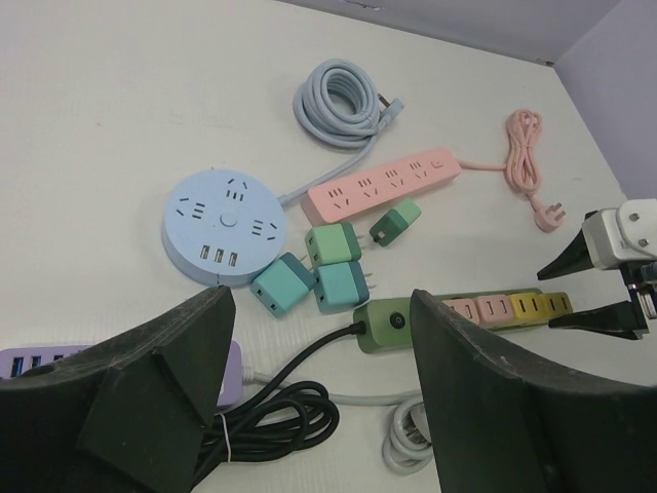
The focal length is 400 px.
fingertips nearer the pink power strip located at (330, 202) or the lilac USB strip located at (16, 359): The lilac USB strip.
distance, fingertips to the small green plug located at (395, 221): 0.284m.
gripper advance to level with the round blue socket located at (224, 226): 0.156m.
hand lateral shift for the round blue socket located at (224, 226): Left: 0.093m.
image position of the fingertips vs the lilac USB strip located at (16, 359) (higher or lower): Higher.
